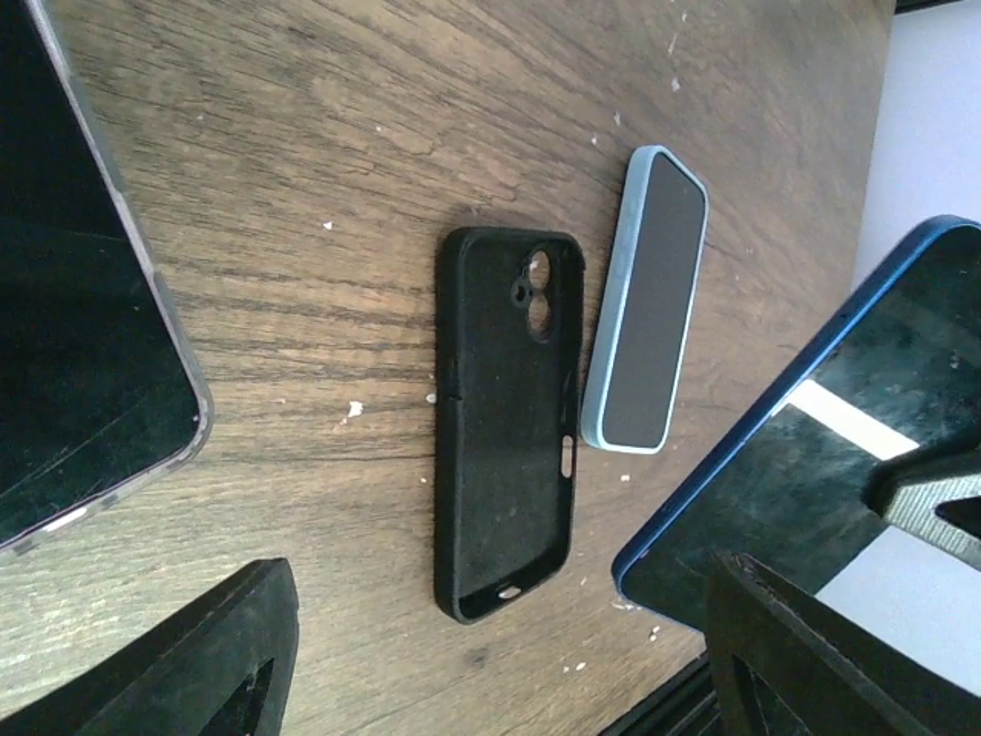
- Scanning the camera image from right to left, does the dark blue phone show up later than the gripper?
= no
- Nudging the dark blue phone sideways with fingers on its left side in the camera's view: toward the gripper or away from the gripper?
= away from the gripper
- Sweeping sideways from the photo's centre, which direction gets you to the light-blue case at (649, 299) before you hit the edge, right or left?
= right
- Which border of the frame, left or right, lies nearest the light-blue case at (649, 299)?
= right
